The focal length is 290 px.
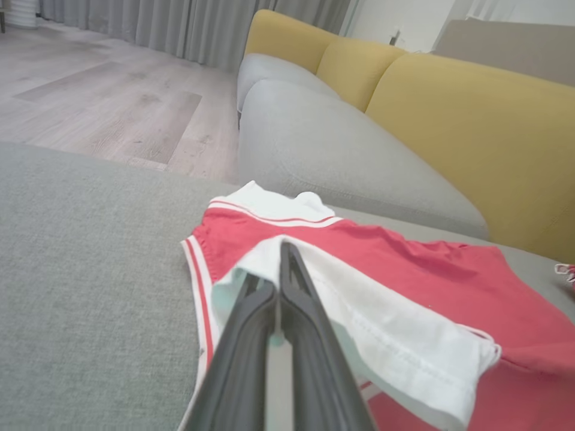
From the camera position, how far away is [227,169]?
1.248 m

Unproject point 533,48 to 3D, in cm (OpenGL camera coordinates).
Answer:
(91.3, 62.3, -109.5)

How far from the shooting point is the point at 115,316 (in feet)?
0.547

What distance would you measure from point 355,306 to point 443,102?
1136mm

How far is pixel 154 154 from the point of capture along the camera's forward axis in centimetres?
116.3

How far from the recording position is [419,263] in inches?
12.44

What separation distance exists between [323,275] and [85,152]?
1.189 m

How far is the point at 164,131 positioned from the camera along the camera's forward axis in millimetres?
1390

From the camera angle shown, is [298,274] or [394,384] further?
[394,384]

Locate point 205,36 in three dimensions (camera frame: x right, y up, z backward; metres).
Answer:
(-0.885, 1.938, -3.166)

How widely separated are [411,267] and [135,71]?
2.509 metres

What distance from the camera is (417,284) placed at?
11.30 inches

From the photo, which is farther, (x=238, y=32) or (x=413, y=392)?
(x=238, y=32)

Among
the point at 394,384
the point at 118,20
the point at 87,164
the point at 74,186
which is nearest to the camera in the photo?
the point at 394,384

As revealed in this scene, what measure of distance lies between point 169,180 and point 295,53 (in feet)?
8.479

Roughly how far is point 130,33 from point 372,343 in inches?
155.03

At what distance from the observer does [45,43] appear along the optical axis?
207.4 cm

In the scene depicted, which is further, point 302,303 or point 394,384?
point 394,384

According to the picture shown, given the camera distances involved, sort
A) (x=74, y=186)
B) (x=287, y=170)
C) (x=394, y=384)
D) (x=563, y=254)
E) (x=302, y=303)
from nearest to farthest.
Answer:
(x=302, y=303), (x=394, y=384), (x=74, y=186), (x=287, y=170), (x=563, y=254)

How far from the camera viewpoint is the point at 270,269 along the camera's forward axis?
0.284ft

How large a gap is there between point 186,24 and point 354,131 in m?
3.096

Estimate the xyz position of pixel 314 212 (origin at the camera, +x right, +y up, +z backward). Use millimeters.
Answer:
(31, 3, -343)

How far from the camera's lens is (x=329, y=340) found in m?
0.066
